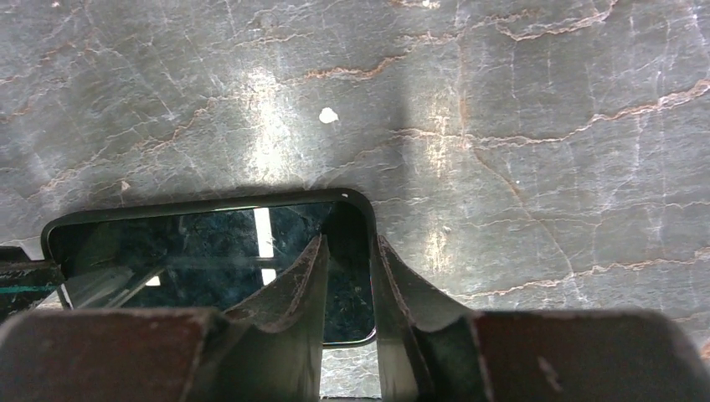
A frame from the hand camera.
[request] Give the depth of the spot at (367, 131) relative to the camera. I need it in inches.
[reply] 6 in
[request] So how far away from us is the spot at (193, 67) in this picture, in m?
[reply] 0.14 m
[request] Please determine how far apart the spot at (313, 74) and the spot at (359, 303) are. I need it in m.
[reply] 0.10 m
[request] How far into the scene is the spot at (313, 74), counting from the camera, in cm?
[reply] 14 cm
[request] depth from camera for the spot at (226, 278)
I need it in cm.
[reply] 17 cm
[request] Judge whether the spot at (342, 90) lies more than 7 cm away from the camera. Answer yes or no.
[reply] yes
